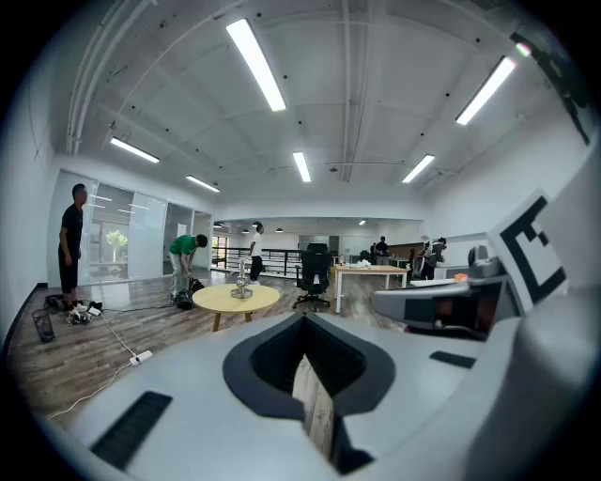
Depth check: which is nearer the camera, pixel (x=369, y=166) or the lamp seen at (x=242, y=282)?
The lamp seen at (x=242, y=282).
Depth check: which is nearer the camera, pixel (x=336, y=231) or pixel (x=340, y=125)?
Pixel (x=340, y=125).
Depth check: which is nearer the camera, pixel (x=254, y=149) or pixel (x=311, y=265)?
Pixel (x=311, y=265).
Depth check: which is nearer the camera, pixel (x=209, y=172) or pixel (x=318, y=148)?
Pixel (x=318, y=148).
